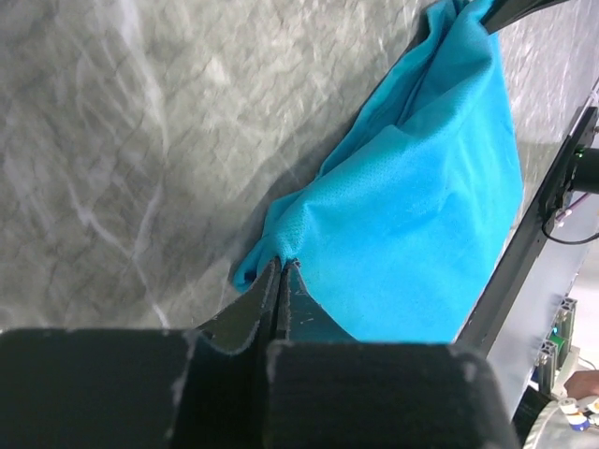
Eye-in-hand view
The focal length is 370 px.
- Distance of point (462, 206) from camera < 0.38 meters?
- Yep
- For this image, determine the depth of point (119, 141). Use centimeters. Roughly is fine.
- The depth is 12 centimeters.
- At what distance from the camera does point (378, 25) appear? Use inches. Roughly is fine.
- Close to 8 inches.
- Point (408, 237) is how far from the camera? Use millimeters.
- Somewhere near 209 millimeters.
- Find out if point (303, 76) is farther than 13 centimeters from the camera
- Yep
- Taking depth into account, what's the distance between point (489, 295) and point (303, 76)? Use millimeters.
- I get 389 millimeters.
